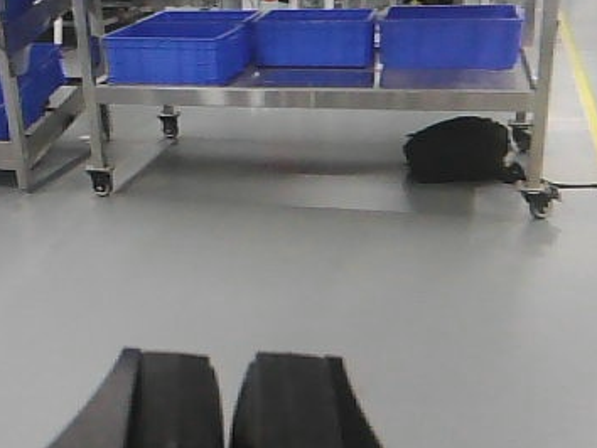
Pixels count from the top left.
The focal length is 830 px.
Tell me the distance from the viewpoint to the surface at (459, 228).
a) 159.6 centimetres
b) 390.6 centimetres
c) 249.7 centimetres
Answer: c) 249.7 centimetres
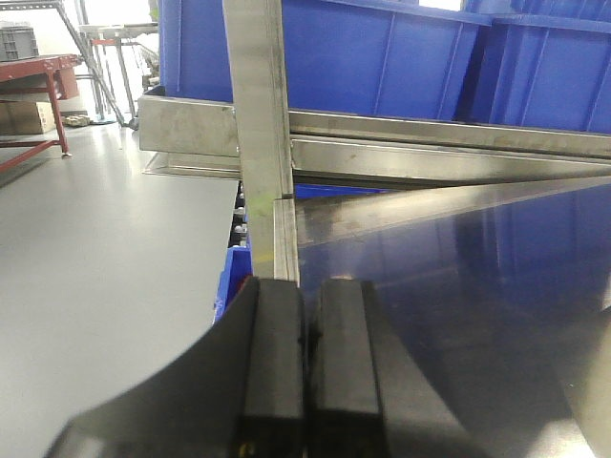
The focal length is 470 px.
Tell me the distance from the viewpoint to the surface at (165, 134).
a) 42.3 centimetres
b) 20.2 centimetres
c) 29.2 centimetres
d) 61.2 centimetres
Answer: d) 61.2 centimetres
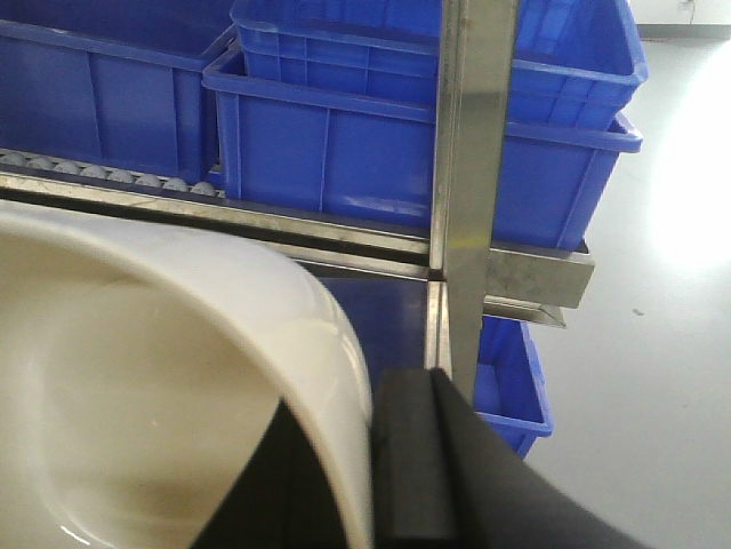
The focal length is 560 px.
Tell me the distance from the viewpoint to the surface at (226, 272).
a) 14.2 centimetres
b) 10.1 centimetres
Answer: b) 10.1 centimetres
